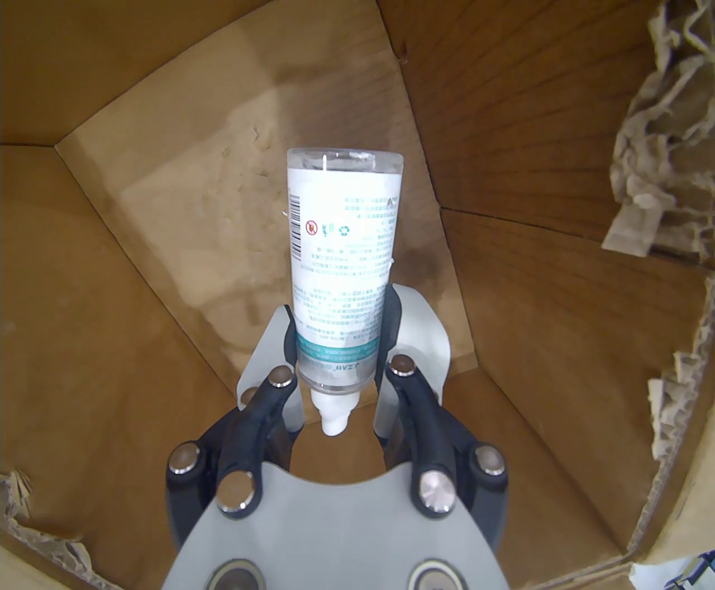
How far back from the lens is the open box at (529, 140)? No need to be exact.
Around 3 inches.
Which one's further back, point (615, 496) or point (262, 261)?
Point (262, 261).
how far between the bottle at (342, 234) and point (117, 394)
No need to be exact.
Around 6 inches.
